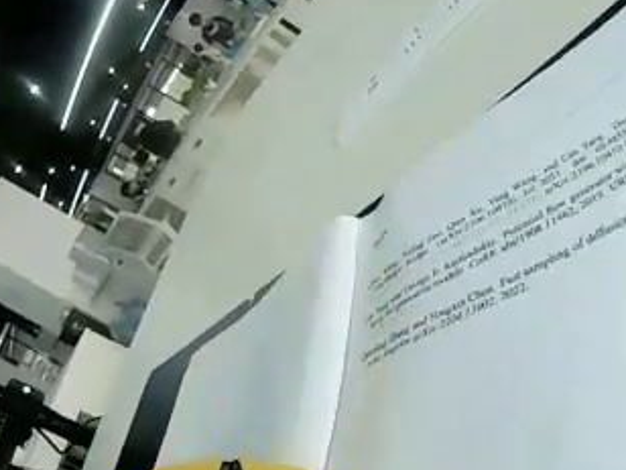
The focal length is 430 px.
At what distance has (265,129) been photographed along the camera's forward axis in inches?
23.94

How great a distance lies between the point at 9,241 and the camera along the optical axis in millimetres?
3650

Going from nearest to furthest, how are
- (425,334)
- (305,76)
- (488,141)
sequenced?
(425,334) < (488,141) < (305,76)

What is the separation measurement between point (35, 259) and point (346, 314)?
14.774 ft

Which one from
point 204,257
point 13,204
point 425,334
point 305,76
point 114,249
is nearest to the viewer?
point 425,334

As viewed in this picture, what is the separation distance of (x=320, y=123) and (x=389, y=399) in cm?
30.8

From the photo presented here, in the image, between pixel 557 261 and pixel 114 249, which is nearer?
pixel 557 261

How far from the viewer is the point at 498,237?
0.403 ft

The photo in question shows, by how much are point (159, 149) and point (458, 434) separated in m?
4.807

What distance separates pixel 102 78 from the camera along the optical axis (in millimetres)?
4581

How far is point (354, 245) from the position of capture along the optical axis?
199 millimetres

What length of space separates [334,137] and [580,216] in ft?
0.823

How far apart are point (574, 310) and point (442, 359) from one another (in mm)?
42

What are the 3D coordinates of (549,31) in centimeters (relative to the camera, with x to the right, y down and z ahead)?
(11.4, -9.4, 16.1)

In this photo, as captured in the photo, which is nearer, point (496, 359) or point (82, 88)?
point (496, 359)

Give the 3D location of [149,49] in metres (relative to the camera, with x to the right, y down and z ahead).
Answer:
(-1.896, -2.342, 4.686)

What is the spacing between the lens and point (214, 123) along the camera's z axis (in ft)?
8.238

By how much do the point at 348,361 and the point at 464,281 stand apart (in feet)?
0.175

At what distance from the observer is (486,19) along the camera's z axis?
0.216 metres

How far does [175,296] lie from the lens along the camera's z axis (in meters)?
0.519

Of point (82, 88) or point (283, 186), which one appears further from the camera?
point (82, 88)

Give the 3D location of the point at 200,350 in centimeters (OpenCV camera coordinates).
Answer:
(-8.4, 8.8, 30.8)

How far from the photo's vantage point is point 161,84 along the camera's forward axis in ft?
15.297
